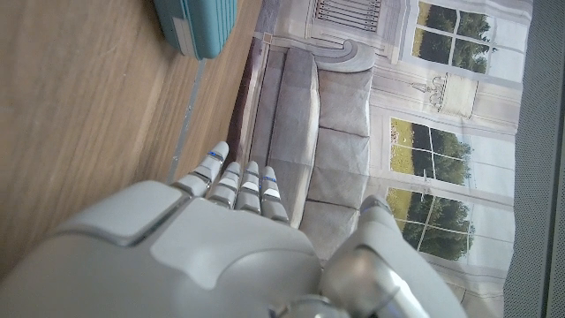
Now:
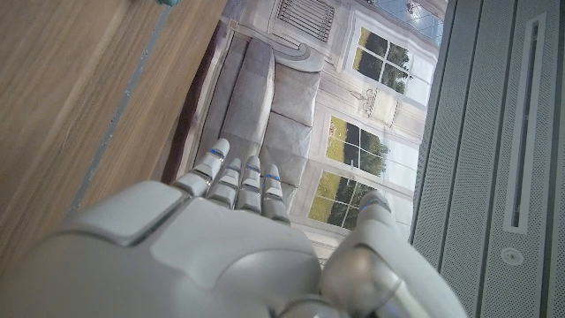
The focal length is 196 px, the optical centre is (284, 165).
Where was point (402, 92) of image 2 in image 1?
[482, 71]
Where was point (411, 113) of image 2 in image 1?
[498, 95]
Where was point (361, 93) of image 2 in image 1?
[426, 83]
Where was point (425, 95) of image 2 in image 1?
[519, 68]
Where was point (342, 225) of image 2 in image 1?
[419, 249]
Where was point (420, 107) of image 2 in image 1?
[511, 85]
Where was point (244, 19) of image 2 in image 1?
[279, 29]
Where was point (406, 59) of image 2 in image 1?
[485, 27]
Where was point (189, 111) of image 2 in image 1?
[233, 142]
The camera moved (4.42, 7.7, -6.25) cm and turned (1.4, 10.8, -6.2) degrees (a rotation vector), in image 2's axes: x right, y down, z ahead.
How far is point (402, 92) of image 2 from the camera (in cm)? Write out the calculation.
Match in image 1: (482, 71)
Lens distortion: small, but non-square pixels can throw off triangulation
Depth by eye ≈ 78.1 cm
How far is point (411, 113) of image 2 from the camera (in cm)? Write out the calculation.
Match in image 1: (498, 95)
Lens distortion: small
Without the rotation = (498, 95) rotated by (-1.4, -10.8, 6.2) degrees = (434, 129)
Shift in x = 434 − 411 = 23 px
Pixels from centre = 434 − 284 = 150 px
Depth = (focal length × move right − pixels from centre × move ahead) ÷ shift = (196 × 4.42 − 150 × (-6.25)) ÷ 23 = (866.32 − (-937.5)) ÷ 23 = 1803.82 ÷ 23 = 78.4 cm
